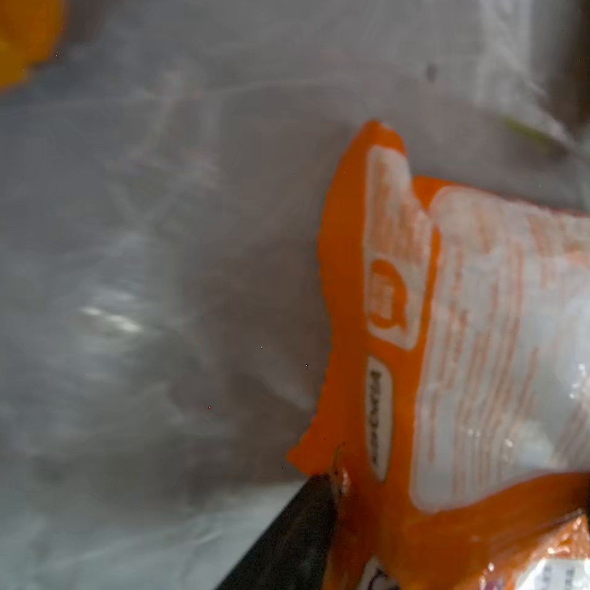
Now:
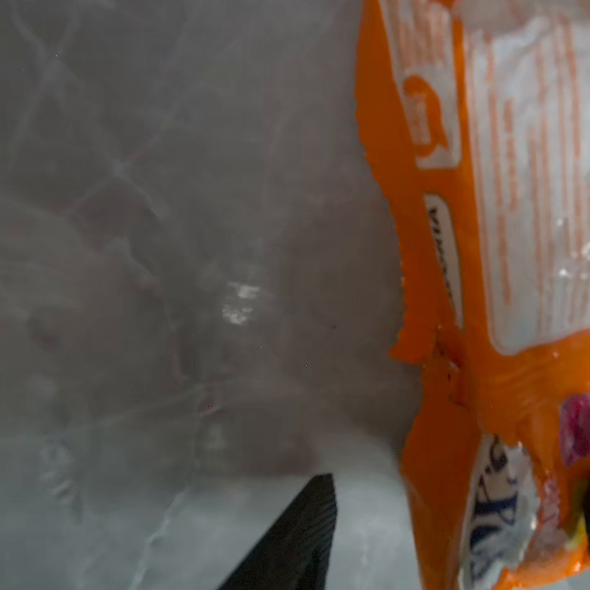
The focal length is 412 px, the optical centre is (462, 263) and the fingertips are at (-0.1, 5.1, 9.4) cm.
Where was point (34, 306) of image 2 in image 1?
[46, 442]
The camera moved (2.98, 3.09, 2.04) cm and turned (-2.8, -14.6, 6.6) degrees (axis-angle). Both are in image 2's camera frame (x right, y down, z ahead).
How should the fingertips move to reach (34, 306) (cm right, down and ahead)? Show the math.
Same point in image 1: (46, 442)
Lens distortion: small
With the camera's turn undone = (46, 442) rotated by (2.8, 14.6, -6.6) degrees = (239, 422)
Disparity in x = 239 - 34 = 205 px
Pixels from centre = 239 - 462 = -223 px
Depth = (focal length * move right - pixels from centre * move ahead) / disparity = (412 * 2.98 - (-223) * 2.04) / 205 = (1227.76 - (-454.92)) / 205 = 1682.68 / 205 = 8.2 cm
Right of the camera = (x - centre x) * depth / focal length = (34 - 462) * 8.2 / 412 = -8.5 cm
Down from the camera = (y - centre y) * depth / focal length = (306 - 263) * 8.2 / 412 = 0.9 cm
From the fingertips = (right, down, depth) - fingertips = (-8.5, 0.9, 8.2) - (-0.1, 5.1, 9.4) = (-8.4, -4.2, -1.2) cm
Would the fingertips close on that exact spot? no
